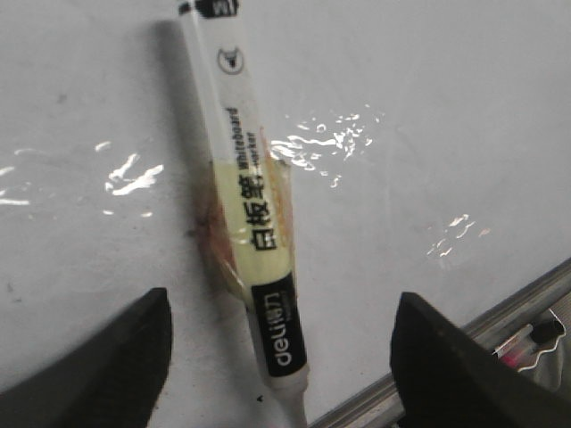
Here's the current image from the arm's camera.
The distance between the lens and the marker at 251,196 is 110 millimetres.
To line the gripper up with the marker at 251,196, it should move 8 millimetres to the left and 33 millimetres up.
